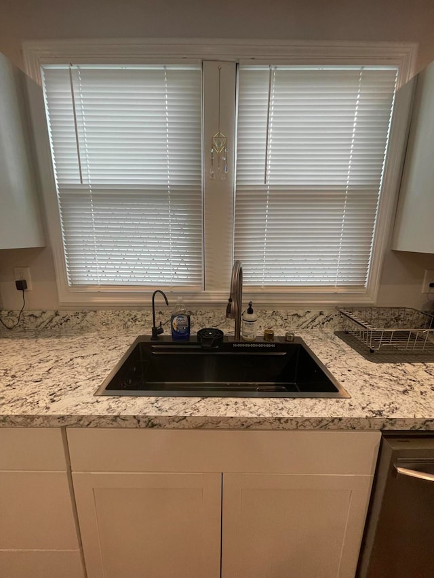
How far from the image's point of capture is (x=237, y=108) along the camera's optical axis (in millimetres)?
1254

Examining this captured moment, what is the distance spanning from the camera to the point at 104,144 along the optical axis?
4.23 feet

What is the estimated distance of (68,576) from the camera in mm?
964

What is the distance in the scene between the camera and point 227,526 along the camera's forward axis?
90cm

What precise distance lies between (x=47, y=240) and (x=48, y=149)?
455mm

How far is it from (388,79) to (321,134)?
396 millimetres

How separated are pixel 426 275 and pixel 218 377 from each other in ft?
4.22

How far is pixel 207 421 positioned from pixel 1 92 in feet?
5.19

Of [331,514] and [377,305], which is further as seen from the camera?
[377,305]

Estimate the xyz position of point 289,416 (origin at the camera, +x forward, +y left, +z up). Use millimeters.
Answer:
(799, -224, -396)

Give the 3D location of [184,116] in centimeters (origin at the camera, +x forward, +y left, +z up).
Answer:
(127, 16, 85)

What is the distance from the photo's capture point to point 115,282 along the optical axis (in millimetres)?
1449

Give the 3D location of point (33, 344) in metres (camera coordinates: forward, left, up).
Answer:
(1.25, 0.89, -0.27)

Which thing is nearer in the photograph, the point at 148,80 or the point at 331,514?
the point at 331,514

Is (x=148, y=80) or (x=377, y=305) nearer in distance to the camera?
(x=148, y=80)

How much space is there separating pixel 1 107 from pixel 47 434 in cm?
134

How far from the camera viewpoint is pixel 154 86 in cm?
124

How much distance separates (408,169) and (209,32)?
1165mm

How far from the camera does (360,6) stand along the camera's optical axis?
118 centimetres

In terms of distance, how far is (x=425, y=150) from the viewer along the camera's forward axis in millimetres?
1192

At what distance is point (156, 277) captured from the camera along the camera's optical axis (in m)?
1.45
